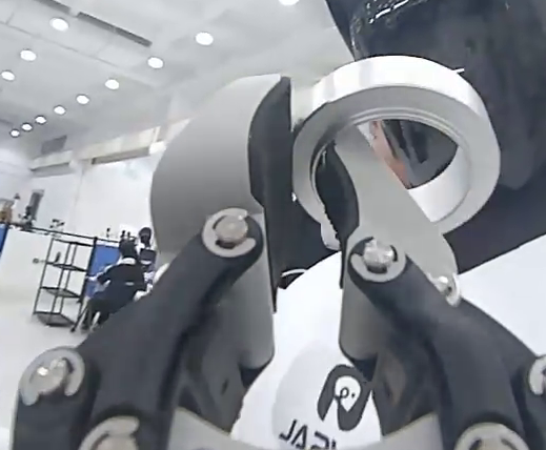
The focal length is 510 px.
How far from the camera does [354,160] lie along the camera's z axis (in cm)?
11.9

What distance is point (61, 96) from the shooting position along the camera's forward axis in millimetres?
7783

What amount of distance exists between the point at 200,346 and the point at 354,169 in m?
0.05

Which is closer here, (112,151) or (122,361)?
(122,361)

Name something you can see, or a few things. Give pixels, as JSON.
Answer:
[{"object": "silver metal ring", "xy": [395, 139]}]

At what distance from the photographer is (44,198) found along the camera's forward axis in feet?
24.38

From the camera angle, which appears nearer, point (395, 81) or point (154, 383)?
point (154, 383)

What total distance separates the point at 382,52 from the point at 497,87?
0.299ft

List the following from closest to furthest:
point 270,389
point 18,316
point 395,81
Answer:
point 395,81, point 270,389, point 18,316

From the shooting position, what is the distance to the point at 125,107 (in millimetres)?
8155

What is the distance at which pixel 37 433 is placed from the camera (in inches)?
2.90

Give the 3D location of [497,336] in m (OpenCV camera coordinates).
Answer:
(0.036, 0.018, 0.083)

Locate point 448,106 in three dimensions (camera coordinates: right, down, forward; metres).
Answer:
(0.042, -0.028, 0.116)

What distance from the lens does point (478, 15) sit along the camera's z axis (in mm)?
301

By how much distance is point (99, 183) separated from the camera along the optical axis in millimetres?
7619

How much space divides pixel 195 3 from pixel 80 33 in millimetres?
1956

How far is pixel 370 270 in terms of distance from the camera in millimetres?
90

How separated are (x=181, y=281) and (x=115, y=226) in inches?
303.80
